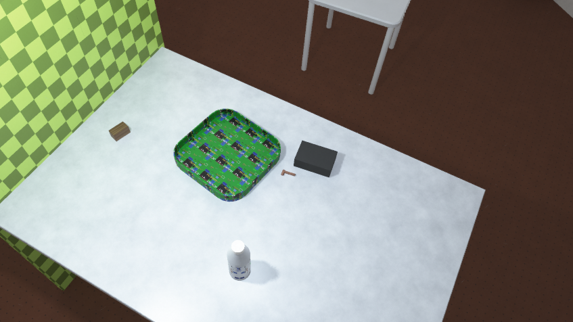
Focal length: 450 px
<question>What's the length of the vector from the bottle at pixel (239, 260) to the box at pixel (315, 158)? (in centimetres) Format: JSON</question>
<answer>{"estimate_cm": 41}</answer>
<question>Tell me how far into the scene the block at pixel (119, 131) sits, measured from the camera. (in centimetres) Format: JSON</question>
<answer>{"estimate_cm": 134}</answer>
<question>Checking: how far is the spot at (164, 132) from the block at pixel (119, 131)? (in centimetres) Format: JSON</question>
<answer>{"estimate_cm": 13}</answer>
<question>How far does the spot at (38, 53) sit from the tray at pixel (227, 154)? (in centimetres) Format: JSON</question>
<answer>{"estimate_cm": 56}</answer>
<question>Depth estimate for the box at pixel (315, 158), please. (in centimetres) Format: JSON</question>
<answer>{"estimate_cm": 132}</answer>
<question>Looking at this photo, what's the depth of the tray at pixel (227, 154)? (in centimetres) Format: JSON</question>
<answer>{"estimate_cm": 135}</answer>
